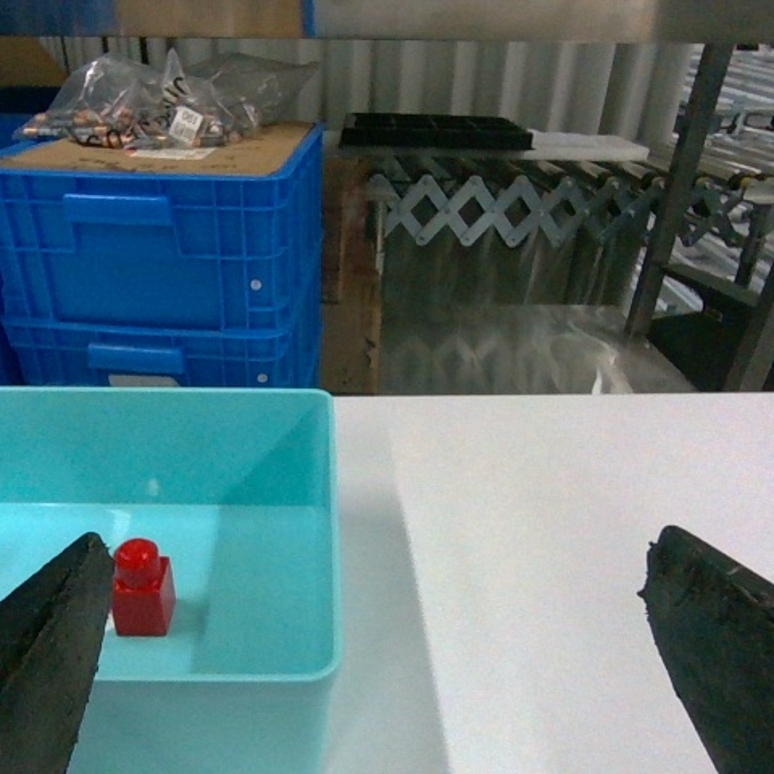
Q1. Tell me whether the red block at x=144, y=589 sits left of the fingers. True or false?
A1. True.

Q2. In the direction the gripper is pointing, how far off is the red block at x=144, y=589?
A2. 18.9 centimeters.

